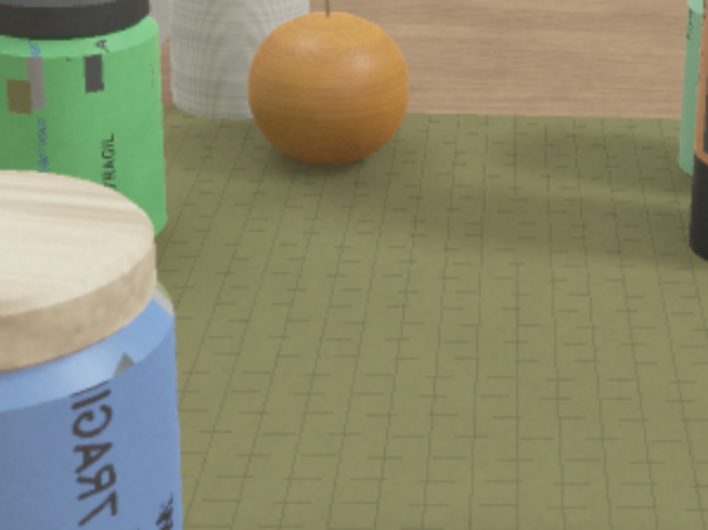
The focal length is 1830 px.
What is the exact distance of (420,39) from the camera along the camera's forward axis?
999 mm

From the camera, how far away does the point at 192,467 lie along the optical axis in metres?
0.57

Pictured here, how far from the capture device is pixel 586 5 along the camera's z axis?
1061 mm

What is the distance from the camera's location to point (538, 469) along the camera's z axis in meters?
0.57

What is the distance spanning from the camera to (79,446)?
367mm

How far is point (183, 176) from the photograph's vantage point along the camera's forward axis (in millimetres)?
802

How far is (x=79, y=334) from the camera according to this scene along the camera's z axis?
0.36 metres
